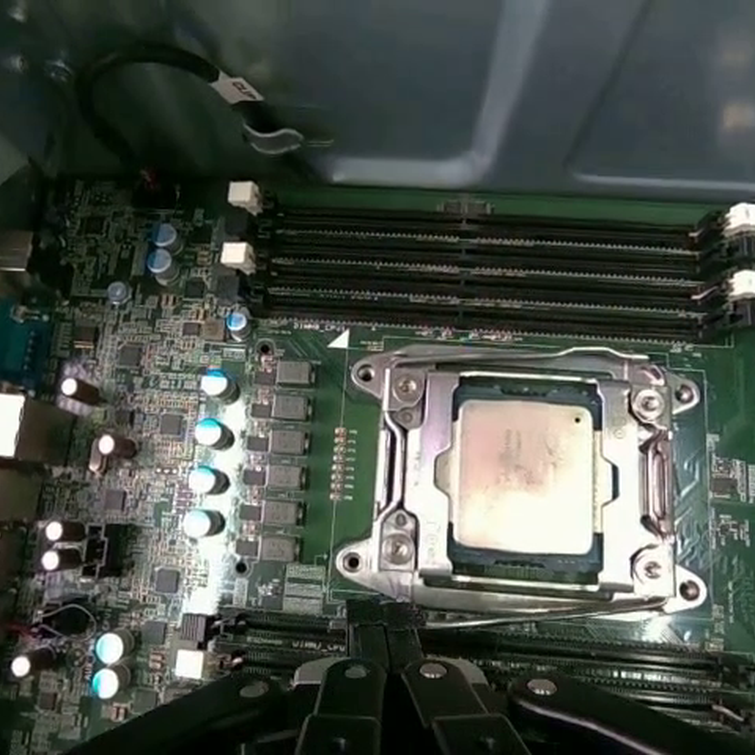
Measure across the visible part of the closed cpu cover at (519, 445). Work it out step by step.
Real span: about 7.7 cm
Opposite edges: (519, 351), (519, 620)
Span in the image = 620 - 351 = 269 px
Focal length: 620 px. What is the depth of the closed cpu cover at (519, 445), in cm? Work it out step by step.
Distance = focal length * real span / span in the image = 620 * 7.7 / 269 = 17.7 cm
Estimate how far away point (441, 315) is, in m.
0.19
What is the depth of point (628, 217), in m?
0.20
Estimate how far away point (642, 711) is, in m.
0.10
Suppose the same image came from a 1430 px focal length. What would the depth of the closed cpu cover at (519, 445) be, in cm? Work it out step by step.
Distance = focal length * real span / span in the image = 1430 * 7.7 / 269 = 40.9 cm
